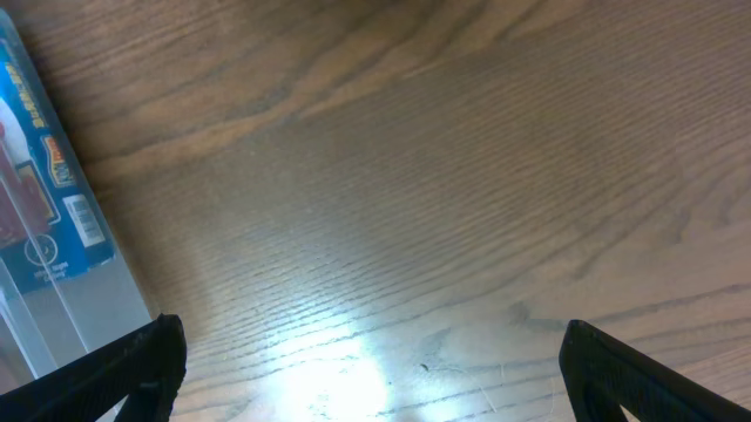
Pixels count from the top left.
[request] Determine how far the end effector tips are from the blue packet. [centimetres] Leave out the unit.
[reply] 25.0
